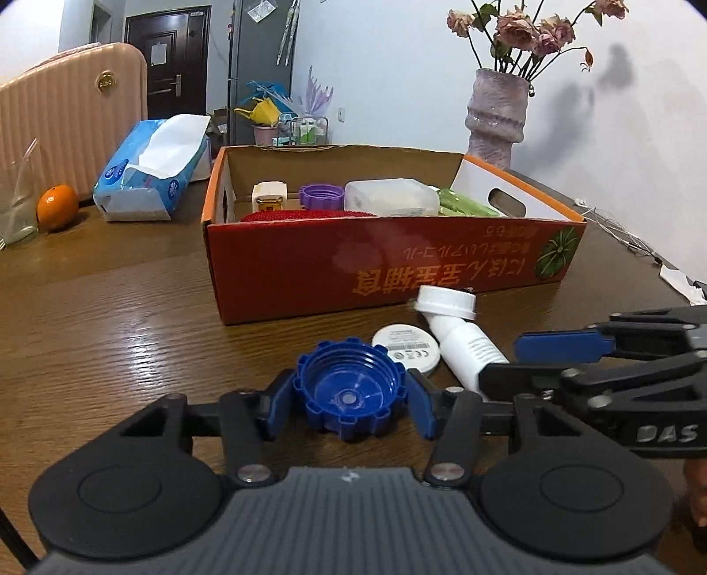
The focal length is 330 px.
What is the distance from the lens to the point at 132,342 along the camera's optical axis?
178 millimetres

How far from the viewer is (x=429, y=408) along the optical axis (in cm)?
10.7

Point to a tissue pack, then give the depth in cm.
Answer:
(153, 177), 27.2 cm

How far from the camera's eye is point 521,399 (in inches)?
3.59

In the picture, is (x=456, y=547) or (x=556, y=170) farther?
(x=556, y=170)

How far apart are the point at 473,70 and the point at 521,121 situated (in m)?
0.468

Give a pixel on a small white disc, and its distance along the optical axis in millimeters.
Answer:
(405, 345), 189 millimeters

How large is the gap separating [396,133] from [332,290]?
52.54 inches

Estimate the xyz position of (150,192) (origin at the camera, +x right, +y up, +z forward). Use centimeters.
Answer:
(-20.8, 10.6, 28.4)

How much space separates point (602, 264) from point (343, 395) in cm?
41.5

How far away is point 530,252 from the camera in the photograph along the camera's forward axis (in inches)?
9.72

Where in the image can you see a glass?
(18, 212)

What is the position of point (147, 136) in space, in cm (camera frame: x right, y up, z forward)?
(-24.7, 19.3, 30.9)

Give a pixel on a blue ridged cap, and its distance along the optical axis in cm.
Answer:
[350,389], 15.5 cm

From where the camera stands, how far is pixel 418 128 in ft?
3.878

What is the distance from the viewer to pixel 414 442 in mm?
148

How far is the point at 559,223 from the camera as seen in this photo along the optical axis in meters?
0.238

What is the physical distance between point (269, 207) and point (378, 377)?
19.9 centimetres

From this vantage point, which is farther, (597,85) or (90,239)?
(597,85)

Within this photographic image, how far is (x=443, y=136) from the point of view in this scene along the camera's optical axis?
1.070 meters

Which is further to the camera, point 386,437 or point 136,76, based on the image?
point 136,76
